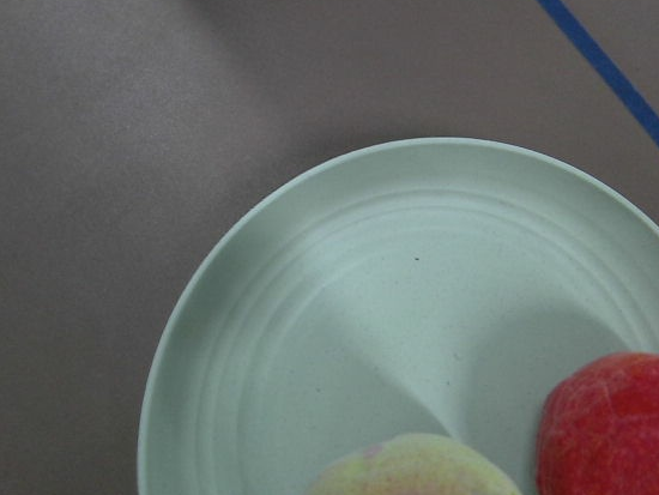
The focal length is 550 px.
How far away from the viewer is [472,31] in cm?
25.8

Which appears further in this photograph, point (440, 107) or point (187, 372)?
point (440, 107)

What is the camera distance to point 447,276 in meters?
0.233

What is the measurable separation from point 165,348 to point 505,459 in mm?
140

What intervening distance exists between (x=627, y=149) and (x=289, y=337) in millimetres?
178

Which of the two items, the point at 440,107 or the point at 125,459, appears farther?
the point at 440,107

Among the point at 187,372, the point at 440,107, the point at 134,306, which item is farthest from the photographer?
the point at 440,107

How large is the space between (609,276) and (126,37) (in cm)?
23.3

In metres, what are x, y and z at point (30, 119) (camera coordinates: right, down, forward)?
(-0.128, -0.055, 0.233)

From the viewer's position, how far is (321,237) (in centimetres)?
22.6

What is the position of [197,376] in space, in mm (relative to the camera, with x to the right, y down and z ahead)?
(-49, 48, 207)

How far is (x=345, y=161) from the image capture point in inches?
8.59

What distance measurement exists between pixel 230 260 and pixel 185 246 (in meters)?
0.032

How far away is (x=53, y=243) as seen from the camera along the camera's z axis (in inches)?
8.91

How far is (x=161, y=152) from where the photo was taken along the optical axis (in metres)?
0.236

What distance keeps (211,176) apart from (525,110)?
0.480 ft

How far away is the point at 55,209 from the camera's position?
8.99 inches

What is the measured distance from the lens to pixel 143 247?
0.752ft

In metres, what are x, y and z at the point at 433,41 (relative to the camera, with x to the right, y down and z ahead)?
(0.048, -0.096, 0.256)

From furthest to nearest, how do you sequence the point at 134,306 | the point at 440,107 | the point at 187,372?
1. the point at 440,107
2. the point at 134,306
3. the point at 187,372

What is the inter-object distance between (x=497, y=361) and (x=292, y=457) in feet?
0.299

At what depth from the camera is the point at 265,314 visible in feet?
0.720

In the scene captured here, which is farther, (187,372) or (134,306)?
(134,306)
